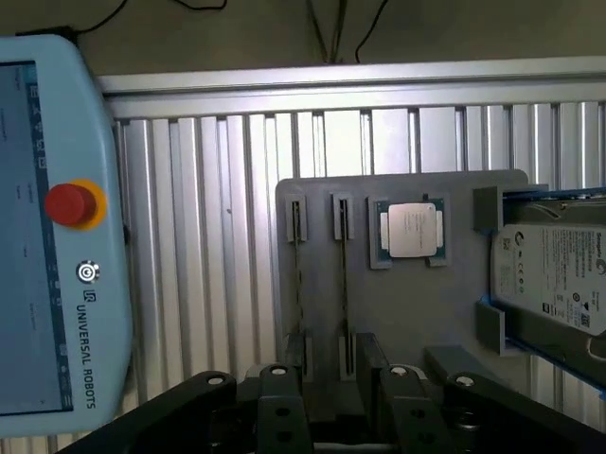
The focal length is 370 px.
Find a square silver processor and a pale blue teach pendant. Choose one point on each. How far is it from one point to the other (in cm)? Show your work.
Square silver processor: at (413, 229), depth ≈ 29.1 cm
Pale blue teach pendant: at (58, 236), depth ≈ 26.9 cm
Gap in the image plane ≈ 26.5 cm
Depth gap = 29.1 - 26.9 = 2.2 cm
Distance = sqrt(gap in the image plane^2 + depth gap^2) = sqrt(26.5^2 + 2.2^2) = 26.6 cm
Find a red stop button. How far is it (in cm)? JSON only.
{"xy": [69, 203], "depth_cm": 24.9}
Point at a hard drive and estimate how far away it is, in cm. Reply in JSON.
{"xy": [555, 273], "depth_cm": 22.5}
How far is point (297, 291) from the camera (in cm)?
30.6
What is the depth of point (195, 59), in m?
1.159
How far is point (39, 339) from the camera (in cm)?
28.0
